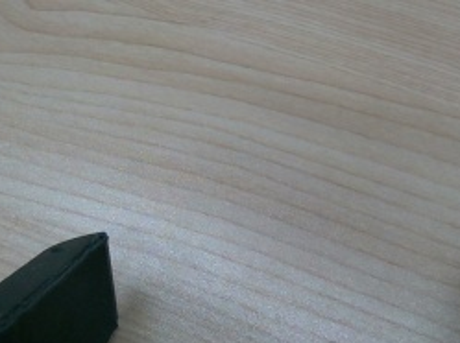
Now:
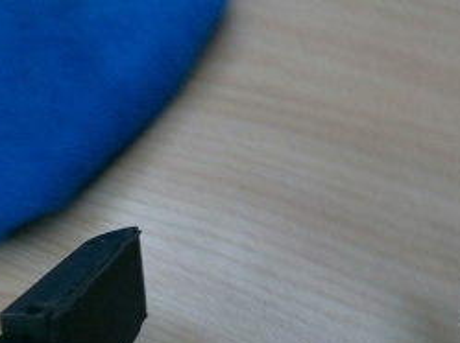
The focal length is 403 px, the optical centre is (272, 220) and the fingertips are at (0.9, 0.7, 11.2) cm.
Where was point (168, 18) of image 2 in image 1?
out of view
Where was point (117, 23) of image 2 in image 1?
out of view
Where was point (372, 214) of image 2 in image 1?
[377, 213]
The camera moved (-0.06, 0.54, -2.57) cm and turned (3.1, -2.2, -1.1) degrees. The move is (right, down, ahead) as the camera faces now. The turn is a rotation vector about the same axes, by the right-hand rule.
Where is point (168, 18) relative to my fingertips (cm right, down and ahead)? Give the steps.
Same point in image 1: out of view, so can't triangulate
Estimated depth ≈ 16.2 cm
Right of the camera = (x - centre x) × depth / focal length = (168 - 272) × 16.2 / 403 = -4.2 cm
Down from the camera = (y - centre y) × depth / focal length = (18 - 220) × 16.2 / 403 = -8.1 cm
From the fingertips = (right, down, depth) - fingertips = (-4.2, -8.1, 16.2) - (0.9, 0.7, 11.2) = (-5.1, -8.8, 5.0) cm
Is that point where the fingertips would close? no
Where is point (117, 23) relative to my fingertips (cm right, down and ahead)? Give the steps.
Same point in image 1: out of view, so can't triangulate
Estimated depth ≈ 15.8 cm
Right of the camera = (x - centre x) × depth / focal length = (117 - 272) × 15.8 / 403 = -6.1 cm
Down from the camera = (y - centre y) × depth / focal length = (23 - 220) × 15.8 / 403 = -7.7 cm
From the fingertips = (right, down, depth) - fingertips = (-6.1, -7.7, 15.8) - (0.9, 0.7, 11.2) = (-7.0, -8.4, 4.6) cm
Is that point where the fingertips would close? no
